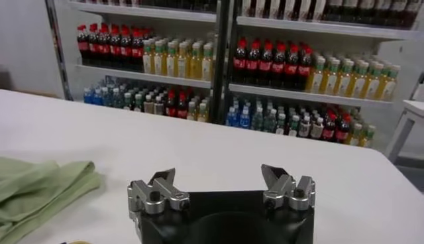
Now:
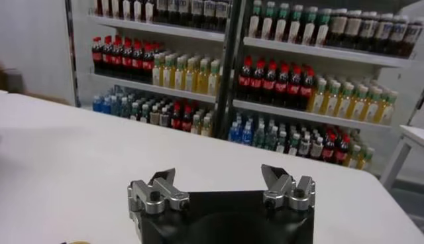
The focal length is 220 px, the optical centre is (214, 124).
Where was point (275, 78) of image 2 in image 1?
[272, 58]
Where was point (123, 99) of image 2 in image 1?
[115, 90]
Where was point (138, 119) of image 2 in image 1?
[132, 109]
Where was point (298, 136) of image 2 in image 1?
[297, 117]
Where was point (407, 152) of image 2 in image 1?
[410, 127]
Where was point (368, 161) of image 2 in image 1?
[369, 139]
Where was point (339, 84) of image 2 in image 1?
[338, 61]
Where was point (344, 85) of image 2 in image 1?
[344, 62]
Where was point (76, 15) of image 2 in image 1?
[58, 2]
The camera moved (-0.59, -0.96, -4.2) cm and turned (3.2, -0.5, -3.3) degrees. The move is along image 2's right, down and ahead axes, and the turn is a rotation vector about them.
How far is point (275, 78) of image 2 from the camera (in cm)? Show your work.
Match in image 1: (272, 58)
Lens distortion: small
Without the rotation = (272, 58) rotated by (-3.2, 0.5, 3.3) degrees = (277, 74)
Shift in y = 74 − 78 = -4 px, too small to triangulate
Depth by eye ≈ 129.4 cm
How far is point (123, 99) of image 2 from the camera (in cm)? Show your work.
Match in image 1: (115, 90)
Lens distortion: small
Without the rotation = (115, 90) rotated by (-3.2, 0.5, 3.3) degrees = (120, 97)
Shift in x = 120 − 123 = -3 px, too small to triangulate
Depth by eye ≈ 150.0 cm
